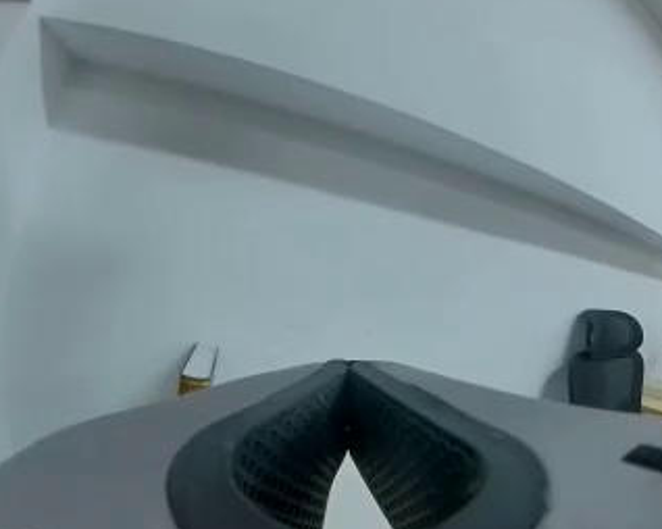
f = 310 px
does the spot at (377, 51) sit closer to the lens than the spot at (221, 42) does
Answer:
Nope
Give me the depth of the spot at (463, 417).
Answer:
7.7 centimetres
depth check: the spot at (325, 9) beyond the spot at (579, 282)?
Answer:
Nope
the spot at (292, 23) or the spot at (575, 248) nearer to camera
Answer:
The spot at (292, 23)
